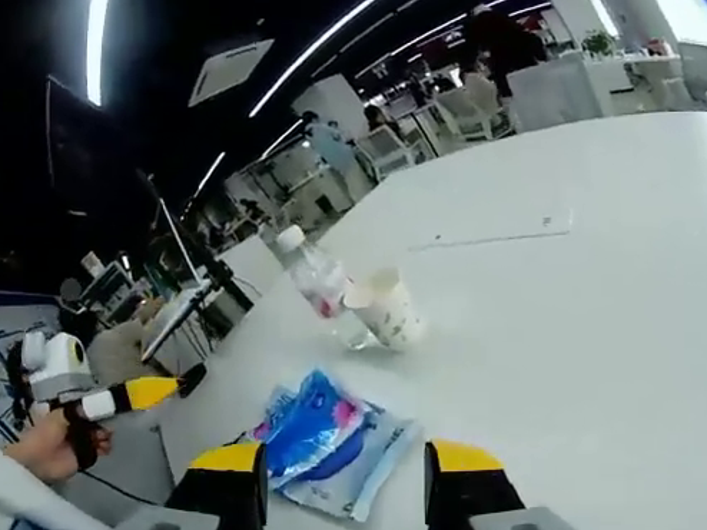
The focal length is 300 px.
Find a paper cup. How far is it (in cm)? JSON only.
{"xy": [378, 300], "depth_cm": 30.7}
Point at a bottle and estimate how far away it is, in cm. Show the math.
Location: (321, 281)
Edge pixels: (308, 299), (345, 274)
Size in pixels = √((345 - 308)² + (299 - 274)²) = 45 px
Actual size ≈ 5.2 cm
Distance from the camera = focal length · actual size / size in pixels = 300 · 5.2 / 45 = 34.7 cm
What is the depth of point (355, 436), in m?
0.271
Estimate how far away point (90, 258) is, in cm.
367.5
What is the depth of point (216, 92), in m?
2.777
